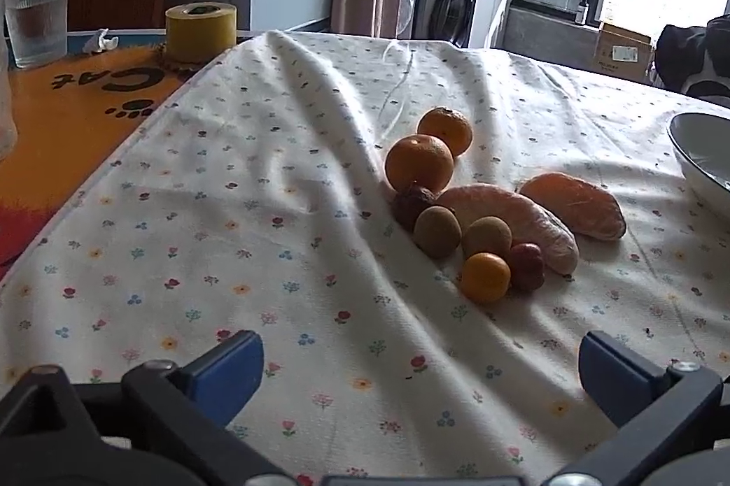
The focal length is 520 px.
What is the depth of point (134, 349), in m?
0.201
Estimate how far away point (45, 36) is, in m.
0.457
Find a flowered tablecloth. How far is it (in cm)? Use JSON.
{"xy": [260, 194], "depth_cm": 30.4}
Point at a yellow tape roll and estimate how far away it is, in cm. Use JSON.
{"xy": [200, 30], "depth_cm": 48.1}
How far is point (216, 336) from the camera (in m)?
0.216
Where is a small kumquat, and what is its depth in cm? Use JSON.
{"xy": [486, 277], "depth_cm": 25.2}
